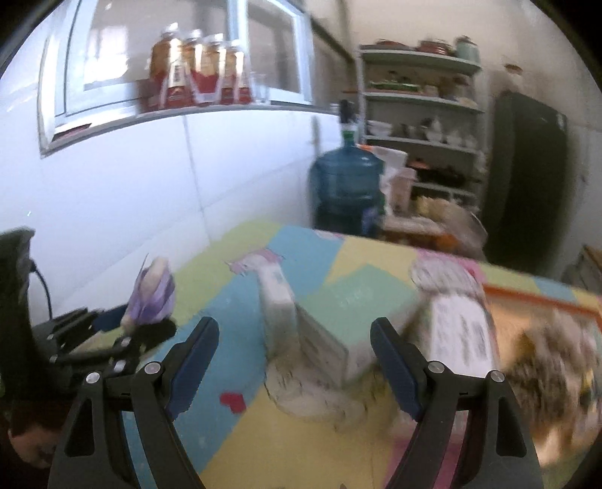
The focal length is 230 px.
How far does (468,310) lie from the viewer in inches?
6.33

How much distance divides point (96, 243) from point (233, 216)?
316 millimetres

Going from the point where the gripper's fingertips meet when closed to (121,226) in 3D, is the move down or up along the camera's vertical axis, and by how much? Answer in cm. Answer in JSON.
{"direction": "up", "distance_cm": 8.3}

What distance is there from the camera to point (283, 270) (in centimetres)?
34.5

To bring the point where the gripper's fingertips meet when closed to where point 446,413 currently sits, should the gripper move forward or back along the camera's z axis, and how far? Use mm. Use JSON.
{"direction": "back", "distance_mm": 83}

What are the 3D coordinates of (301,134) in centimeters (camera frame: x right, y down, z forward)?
(1.7, -43.7, 74.1)

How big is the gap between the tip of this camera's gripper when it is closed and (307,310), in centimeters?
5.0

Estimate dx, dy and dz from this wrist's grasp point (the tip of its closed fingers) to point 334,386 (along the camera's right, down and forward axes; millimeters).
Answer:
(33, 77, 52)

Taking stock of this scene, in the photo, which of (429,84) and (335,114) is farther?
(429,84)

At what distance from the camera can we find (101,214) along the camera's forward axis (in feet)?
0.772

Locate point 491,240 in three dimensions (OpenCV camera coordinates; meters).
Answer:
(1.572, -0.141, 1.380)

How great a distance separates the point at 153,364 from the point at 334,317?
0.130m

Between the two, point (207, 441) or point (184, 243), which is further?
point (184, 243)

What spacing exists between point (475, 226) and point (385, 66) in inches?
64.45

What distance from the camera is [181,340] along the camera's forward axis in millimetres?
238

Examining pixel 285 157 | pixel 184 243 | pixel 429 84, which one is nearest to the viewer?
pixel 184 243

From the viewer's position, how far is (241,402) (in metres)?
0.174

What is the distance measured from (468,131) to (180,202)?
2149mm

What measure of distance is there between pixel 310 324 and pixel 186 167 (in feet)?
1.161

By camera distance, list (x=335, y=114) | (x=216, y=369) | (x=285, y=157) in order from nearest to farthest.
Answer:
(x=216, y=369) → (x=285, y=157) → (x=335, y=114)

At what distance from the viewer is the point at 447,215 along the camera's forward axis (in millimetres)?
883

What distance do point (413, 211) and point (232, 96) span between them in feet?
3.876

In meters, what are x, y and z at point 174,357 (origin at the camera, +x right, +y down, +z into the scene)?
(-0.048, 0.039, 0.076)

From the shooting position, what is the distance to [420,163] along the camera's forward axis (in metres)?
1.591

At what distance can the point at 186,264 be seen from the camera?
1.266 feet

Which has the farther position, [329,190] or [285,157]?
[329,190]

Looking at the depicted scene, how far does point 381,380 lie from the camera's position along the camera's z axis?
7.08 inches
